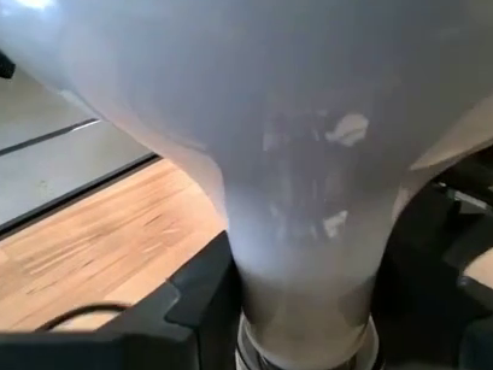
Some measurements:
Distance from the claw tips to the bulb at (289,76) is estimated at 7.1 cm.
